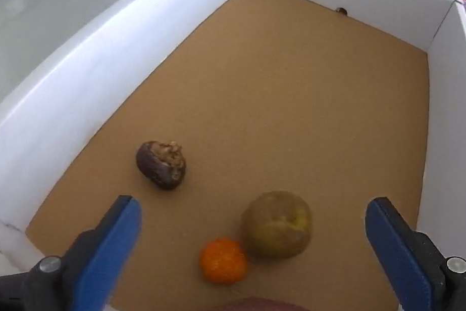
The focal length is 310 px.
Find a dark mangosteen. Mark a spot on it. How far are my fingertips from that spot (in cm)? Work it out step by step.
Where the fingertips would meet: at (251, 195), depth ≈ 13.1 cm
Dark mangosteen: at (161, 164), depth ≈ 21.9 cm
Ahead = object depth - fingertip depth = 21.9 - 13.1 = 8.8 cm
Right of the fingertips ≈ -6.5 cm
Down from the fingertips ≈ 0.2 cm
Straight-line distance = √(ahead² + right² + down²) = √(8.8² + (-6.5)² + 0.2²) = 10.9 cm
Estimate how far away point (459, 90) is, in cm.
25.6
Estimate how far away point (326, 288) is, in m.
0.200
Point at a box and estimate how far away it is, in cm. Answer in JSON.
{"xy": [135, 16], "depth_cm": 23.5}
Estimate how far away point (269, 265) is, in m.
0.207
